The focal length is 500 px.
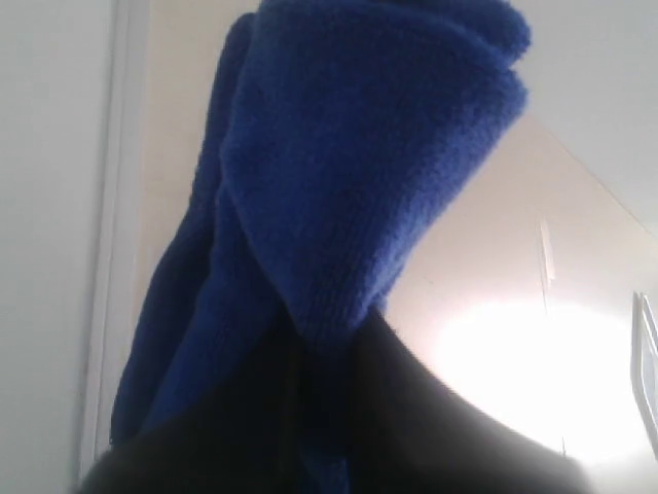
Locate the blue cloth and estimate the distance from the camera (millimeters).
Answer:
[350, 185], 97 millimeters

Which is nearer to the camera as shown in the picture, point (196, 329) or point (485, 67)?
point (485, 67)

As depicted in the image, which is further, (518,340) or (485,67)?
(518,340)

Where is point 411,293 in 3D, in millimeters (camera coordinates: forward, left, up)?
(348, -58, -48)

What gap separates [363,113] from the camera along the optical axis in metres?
0.097

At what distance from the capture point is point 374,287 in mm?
99

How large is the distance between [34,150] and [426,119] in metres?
0.151

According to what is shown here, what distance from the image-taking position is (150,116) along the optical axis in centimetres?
22.2

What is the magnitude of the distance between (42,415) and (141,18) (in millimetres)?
167

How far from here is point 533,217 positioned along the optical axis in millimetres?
573

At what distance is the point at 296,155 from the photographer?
102 millimetres

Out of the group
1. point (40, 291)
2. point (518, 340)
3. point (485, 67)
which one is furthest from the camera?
point (518, 340)

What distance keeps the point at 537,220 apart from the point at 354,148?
537 mm

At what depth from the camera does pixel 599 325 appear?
687 millimetres

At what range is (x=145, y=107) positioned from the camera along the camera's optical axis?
22.1 cm

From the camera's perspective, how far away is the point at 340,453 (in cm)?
10.0

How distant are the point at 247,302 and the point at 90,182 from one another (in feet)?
0.382

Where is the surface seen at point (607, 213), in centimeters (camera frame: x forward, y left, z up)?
(86.2, -47.2, 1.8)
